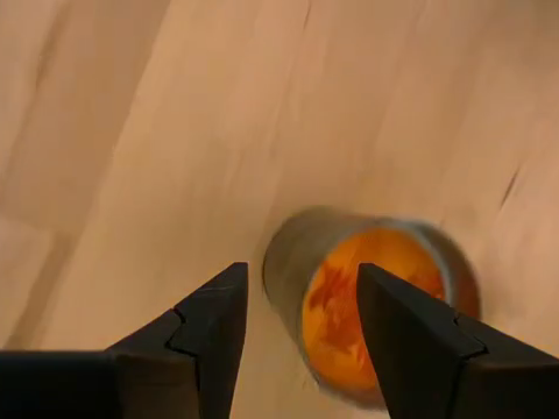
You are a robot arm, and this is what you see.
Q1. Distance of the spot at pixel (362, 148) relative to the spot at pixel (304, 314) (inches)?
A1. 4.8 in

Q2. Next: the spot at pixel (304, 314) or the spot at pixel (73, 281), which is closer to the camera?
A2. The spot at pixel (304, 314)

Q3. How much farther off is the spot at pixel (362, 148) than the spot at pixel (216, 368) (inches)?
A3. 6.5 in

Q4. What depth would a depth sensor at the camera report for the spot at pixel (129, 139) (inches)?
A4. 8.1 in

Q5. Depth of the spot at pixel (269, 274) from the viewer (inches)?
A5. 8.3 in

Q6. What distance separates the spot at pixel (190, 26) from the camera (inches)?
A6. 8.3 in

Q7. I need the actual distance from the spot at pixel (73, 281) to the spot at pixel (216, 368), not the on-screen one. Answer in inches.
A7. 6.7 in

